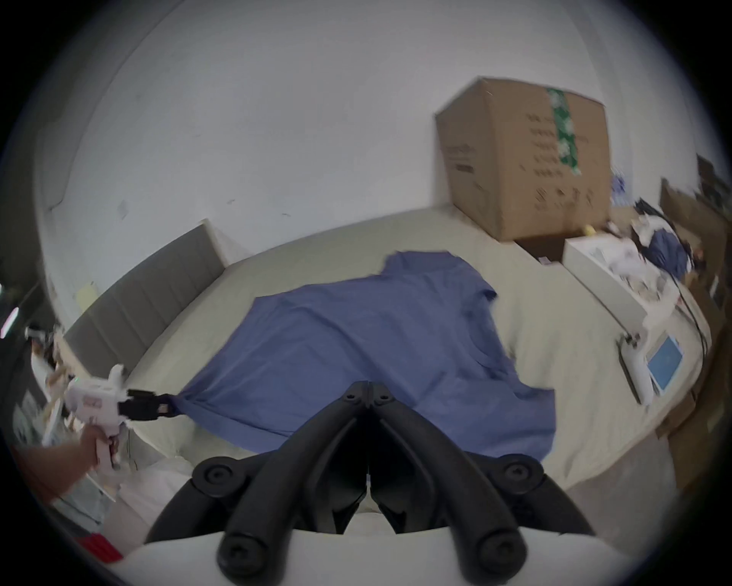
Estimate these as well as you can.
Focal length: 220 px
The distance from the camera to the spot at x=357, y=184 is 105.3 centimeters.
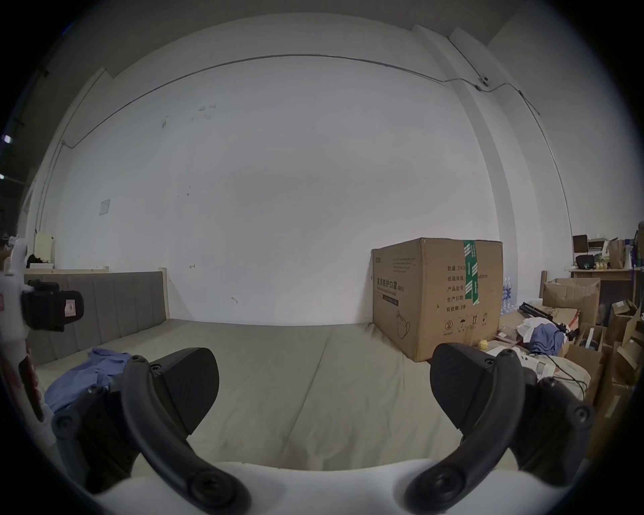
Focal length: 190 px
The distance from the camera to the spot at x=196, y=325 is 102.3 centimeters.
